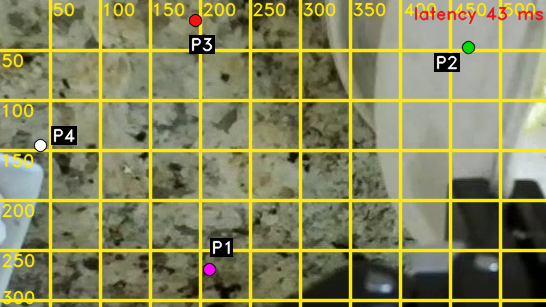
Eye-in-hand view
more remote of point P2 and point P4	Point P4.
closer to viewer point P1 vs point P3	Point P3.
